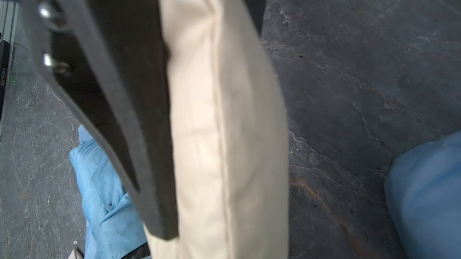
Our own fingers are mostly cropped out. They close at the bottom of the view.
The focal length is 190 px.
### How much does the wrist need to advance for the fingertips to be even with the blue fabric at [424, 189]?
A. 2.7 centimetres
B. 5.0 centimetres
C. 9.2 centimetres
A. 2.7 centimetres

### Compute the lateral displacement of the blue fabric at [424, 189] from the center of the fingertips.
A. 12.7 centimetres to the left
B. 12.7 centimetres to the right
B. 12.7 centimetres to the right

